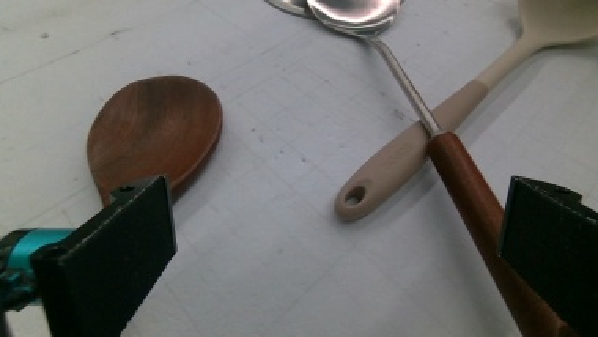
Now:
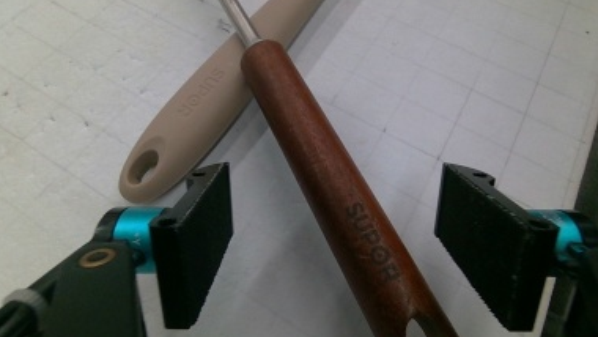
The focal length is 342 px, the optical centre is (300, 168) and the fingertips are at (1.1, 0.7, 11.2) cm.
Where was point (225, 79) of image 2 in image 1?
[413, 151]
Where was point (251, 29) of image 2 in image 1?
[433, 122]
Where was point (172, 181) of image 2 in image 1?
[367, 211]
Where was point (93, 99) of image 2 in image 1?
[309, 145]
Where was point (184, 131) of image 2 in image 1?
[384, 179]
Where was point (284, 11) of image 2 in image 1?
[453, 113]
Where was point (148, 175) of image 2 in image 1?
[354, 202]
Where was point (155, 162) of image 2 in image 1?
[360, 195]
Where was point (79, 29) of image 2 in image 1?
[300, 98]
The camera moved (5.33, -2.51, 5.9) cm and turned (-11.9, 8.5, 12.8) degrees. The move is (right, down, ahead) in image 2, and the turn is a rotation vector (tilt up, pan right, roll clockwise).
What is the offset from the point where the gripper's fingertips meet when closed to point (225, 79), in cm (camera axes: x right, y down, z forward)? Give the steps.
Same point in image 1: (413, 151)
Lens distortion: small
Corrected for the turn = (413, 151) rotated by (11.9, -8.5, -12.8) degrees = (348, 61)
Disparity in x = 348 - 225 = 123 px
Pixels from centre = 348 - 300 = 48 px
Depth = (focal length · move right - pixels from centre · move ahead) / disparity = (342 · 5.33 - 48 · 5.9) / 123 = (1822.86 - 283.2) / 123 = 1539.66 / 123 = 12.5 cm
Right of the camera = (x - centre x) · depth / focal length = (225 - 300) · 12.5 / 342 = -2.7 cm
Down from the camera = (y - centre y) · depth / focal length = (79 - 168) · 12.5 / 342 = -3.3 cm
From the fingertips = (right, down, depth) - fingertips = (-2.7, -3.3, 12.5) - (1.1, 0.7, 11.2) = (-3.8, -4.0, 1.3) cm
If I closed now, would that point be between the fingertips? no
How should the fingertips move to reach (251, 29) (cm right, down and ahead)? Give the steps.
Same point in image 1: (433, 122)
Lens distortion: small
Corrected for the turn = (433, 122) rotated by (11.9, -8.5, -12.8) degrees = (362, 27)
Disparity in x = 362 - 251 = 111 px
Pixels from centre = 362 - 300 = 62 px
Depth = (focal length · move right - pixels from centre · move ahead) / disparity = (342 · 5.33 - 62 · 5.9) / 111 = (1822.86 - 365.8) / 111 = 1457.06 / 111 = 13.1 cm
Right of the camera = (x - centre x) · depth / focal length = (251 - 300) · 13.1 / 342 = -1.9 cm
Down from the camera = (y - centre y) · depth / focal length = (29 - 168) · 13.1 / 342 = -5.3 cm
From the fingertips = (right, down, depth) - fingertips = (-1.9, -5.3, 13.1) - (1.1, 0.7, 11.2) = (-3.0, -6.0, 1.9) cm
If I closed now, would that point be between the fingertips? no
